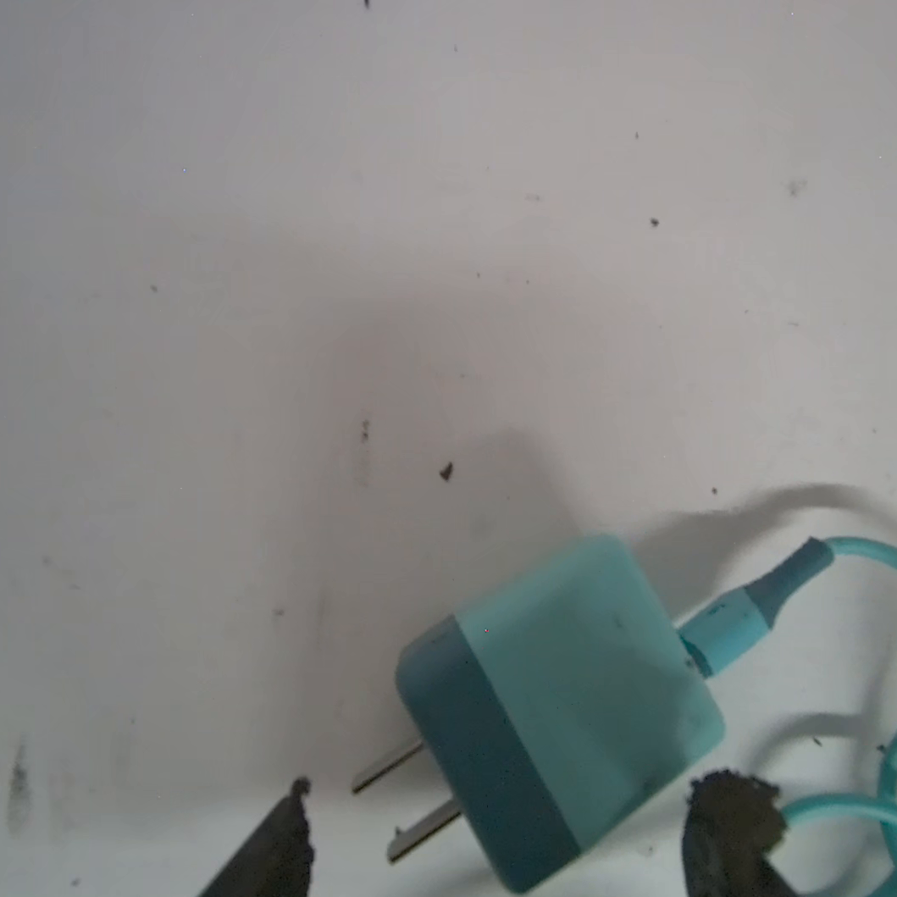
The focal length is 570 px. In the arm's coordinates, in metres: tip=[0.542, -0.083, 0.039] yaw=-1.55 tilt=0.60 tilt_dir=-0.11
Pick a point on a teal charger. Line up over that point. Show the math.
Teal charger: pixel (628, 722)
Where the gripper would land: (487, 826)
Gap right in the picture ≈ 0.022 m
Gap up in the picture ≈ 0.017 m
Picture right, in the arm's axes = (cos(yaw), sin(yaw)) = (cos(-1.55), sin(-1.55)) = (0.021, -1.000)
Picture up, in the arm's axes = (-sin(yaw), cos(yaw)) = (1.000, 0.021)
Move = gap right × picture right + gap up × picture up = 0.022 × (0.021, -1.000) + 0.017 × (1.000, 0.021) = (0.017, -0.022) m
Goal = tip + move = (0.542, -0.083) + (0.017, -0.022) = (0.559, -0.105) m
Distance to move = √(0.017² + (-0.022)²) = 0.028 m
Lined up to begin with (within 0.02 m)? 0.028 ≥ 0.02, so no
